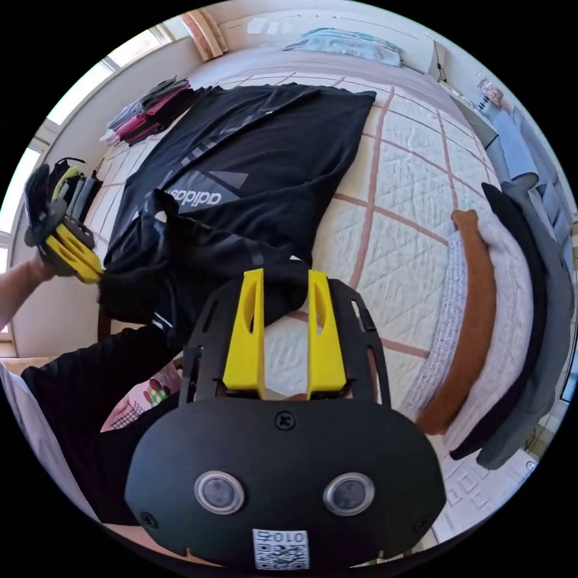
1. Depth estimate for pixel <371, 205>, please.
22.4 cm.
2. Quick one: depth of pixel <388, 171>?
22.2 cm.
3. Looking at this photo, what's the depth of pixel <271, 336>?
23.1 cm.
4. Could you figure out which of pixel <229, 362> and pixel <372, 306> is farther away?
Pixel <372, 306>.
5. Next, the distance between pixel <360, 279> and pixel <271, 336>.
14.6 cm.
6. Along the viewing direction, how far away is pixel <360, 279>?
21.7 cm.
7. What depth does the camera see pixel <248, 190> at?
24.1 cm.
8. In the actual world, pixel <388, 171> is how far from pixel <248, 190>?
24.5 cm.
